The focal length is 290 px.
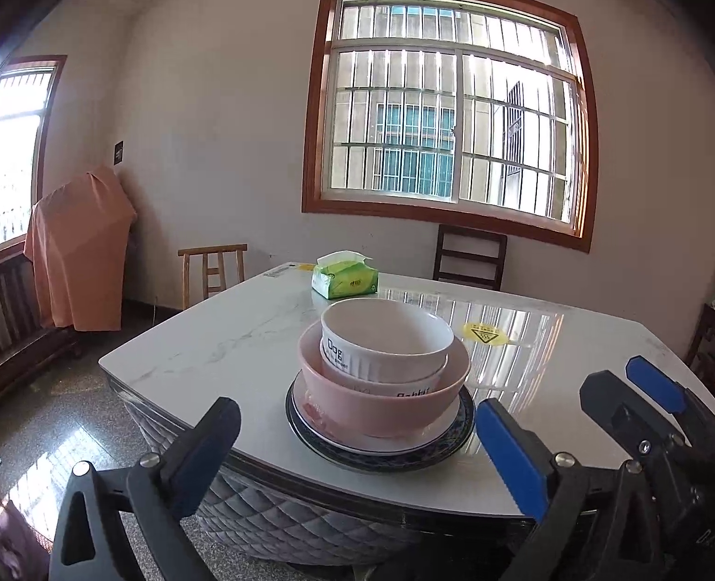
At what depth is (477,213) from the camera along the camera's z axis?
1.25 m

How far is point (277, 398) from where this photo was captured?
1.042 ft

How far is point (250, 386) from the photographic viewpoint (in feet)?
1.10

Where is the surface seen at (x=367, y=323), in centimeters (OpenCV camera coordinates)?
(0.9, 3.1, 27.1)

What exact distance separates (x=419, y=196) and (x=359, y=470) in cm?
144.3

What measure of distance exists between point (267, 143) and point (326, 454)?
62.53 inches

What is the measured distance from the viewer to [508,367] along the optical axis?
0.40 metres

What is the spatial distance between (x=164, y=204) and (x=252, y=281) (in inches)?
60.27

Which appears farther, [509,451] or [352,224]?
[352,224]

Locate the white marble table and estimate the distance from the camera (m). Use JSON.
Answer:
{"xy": [223, 346], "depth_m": 0.421}

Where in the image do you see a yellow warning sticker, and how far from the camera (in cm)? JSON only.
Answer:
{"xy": [485, 337], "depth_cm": 50.1}

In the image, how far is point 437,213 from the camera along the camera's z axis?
1295 mm

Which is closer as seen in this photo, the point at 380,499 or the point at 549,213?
the point at 380,499

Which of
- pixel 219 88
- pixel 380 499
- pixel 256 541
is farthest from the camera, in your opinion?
pixel 219 88

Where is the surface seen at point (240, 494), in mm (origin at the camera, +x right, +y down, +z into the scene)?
(-184, 312, 333)

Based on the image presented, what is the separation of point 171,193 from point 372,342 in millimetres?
2011

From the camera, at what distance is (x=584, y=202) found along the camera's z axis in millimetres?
1093

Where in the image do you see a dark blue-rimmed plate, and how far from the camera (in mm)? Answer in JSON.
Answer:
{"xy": [448, 451], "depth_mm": 215}

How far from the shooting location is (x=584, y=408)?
0.08 m

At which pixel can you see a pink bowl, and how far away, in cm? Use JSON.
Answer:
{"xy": [385, 409], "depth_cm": 18.6}

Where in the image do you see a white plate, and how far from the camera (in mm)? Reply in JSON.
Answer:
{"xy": [399, 442], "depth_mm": 206}

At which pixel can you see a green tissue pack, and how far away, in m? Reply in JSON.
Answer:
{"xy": [346, 276], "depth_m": 0.648}

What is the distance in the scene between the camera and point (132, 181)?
1663 millimetres
